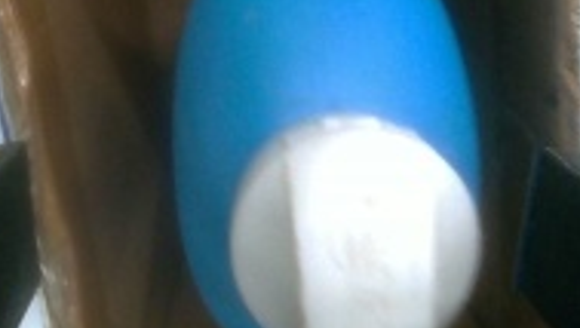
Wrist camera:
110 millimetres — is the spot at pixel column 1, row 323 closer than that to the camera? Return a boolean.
true
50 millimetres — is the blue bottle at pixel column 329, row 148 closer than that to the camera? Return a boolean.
false
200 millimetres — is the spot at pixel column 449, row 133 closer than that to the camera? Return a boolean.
true
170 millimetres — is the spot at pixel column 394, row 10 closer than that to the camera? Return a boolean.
true
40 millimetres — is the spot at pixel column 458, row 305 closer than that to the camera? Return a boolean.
false
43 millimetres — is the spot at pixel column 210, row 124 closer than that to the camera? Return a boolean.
false
